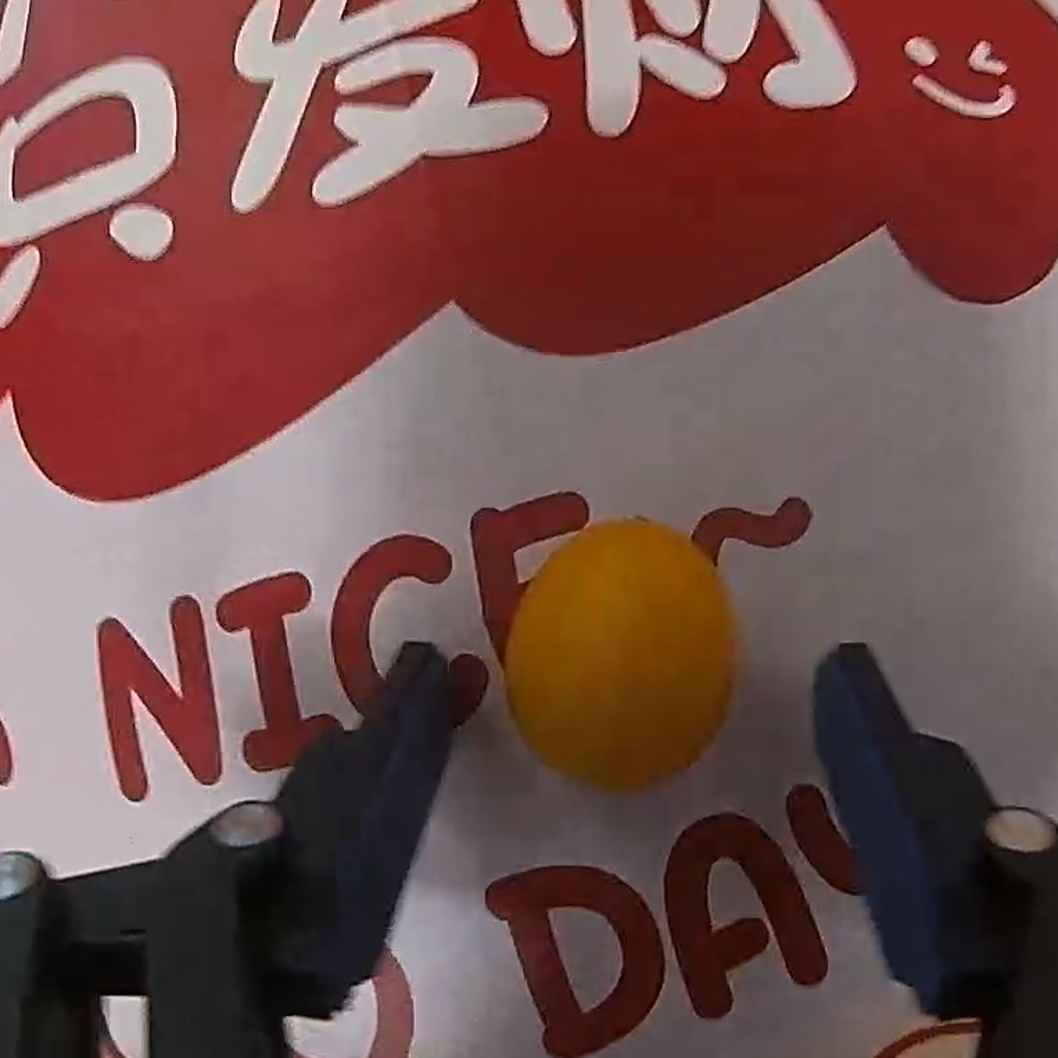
the yellowish fruit at x=623, y=632 how wide
No need to be exact. Reply in plain English. Just about 30mm.
How far away from the viewer does the yellowish fruit at x=623, y=632 sit? No need to be exact. Reply in plain English. Somewhere near 104mm.
